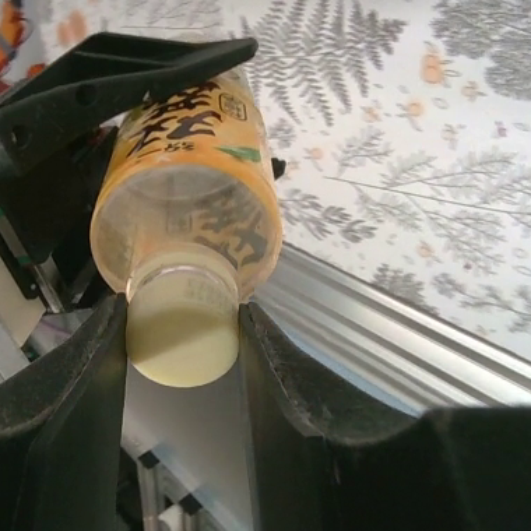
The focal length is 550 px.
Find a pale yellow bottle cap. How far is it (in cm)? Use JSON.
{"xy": [182, 336], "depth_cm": 13.7}
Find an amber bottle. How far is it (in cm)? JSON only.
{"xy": [196, 178], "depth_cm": 16.0}
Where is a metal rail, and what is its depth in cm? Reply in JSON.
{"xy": [440, 337], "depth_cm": 38.7}
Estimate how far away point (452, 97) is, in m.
0.32
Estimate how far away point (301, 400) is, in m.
0.08
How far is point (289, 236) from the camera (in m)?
0.47
